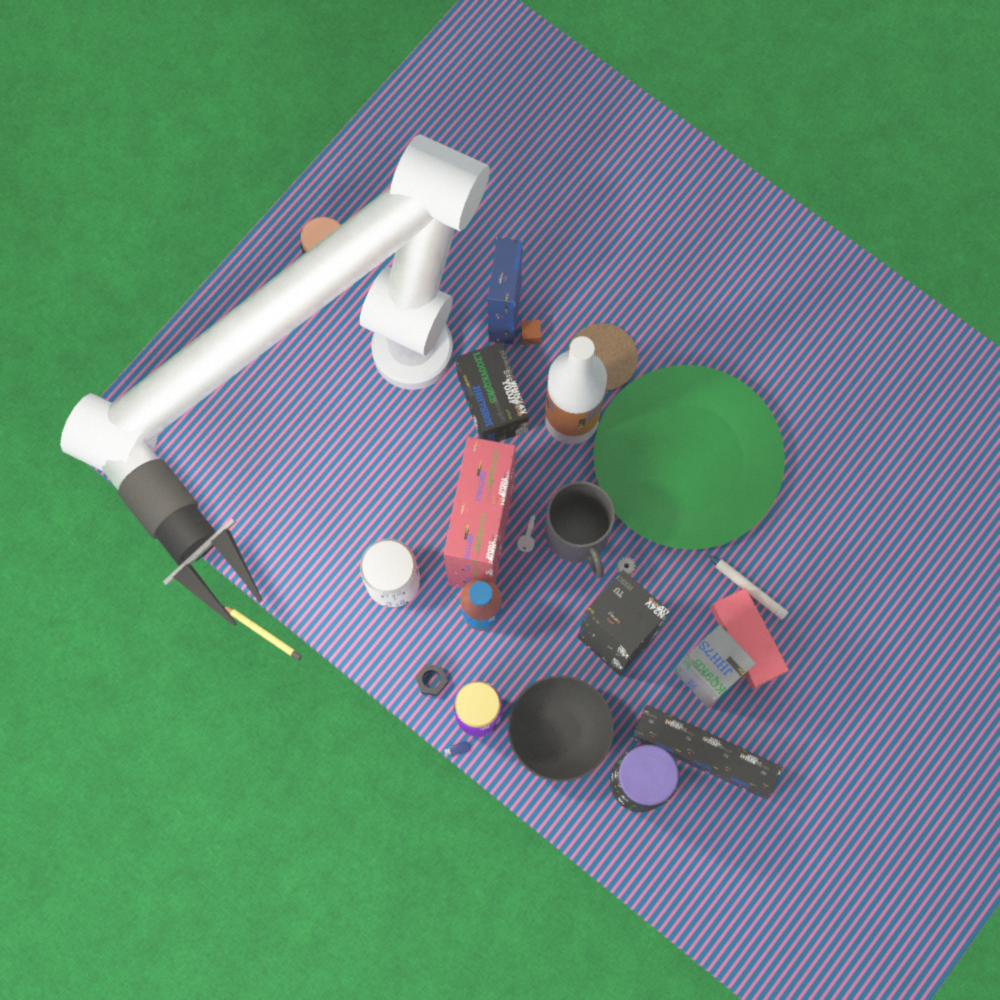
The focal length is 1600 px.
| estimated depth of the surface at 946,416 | 7.4 feet |
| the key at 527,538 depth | 7.3 feet |
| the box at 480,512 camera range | 6.6 feet |
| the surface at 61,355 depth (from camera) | 10.6 feet |
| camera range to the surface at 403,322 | 6.8 feet |
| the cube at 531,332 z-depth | 7.4 feet |
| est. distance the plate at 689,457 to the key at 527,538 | 0.8 feet |
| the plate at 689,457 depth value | 7.3 feet |
